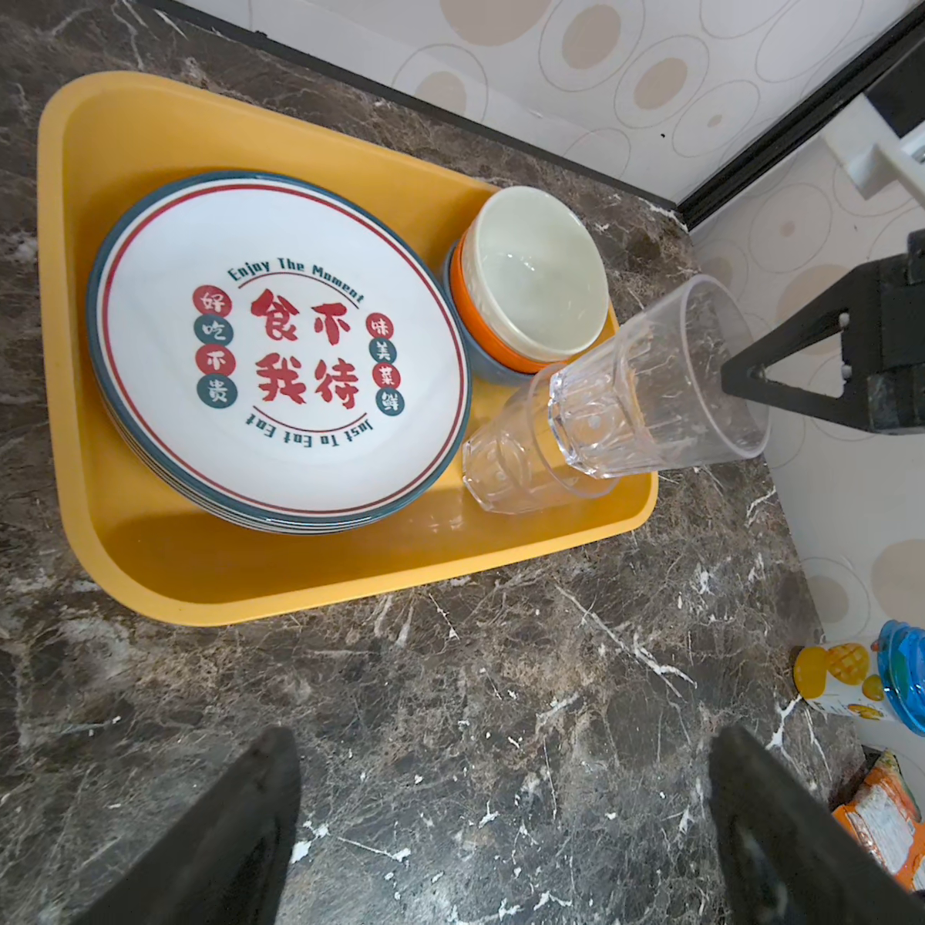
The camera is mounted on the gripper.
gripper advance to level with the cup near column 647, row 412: 0.162 meters
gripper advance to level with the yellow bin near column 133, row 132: 0.238 meters
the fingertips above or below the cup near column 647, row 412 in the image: Below
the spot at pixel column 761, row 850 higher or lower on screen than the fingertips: Lower
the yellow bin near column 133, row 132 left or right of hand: Left
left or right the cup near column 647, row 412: Right
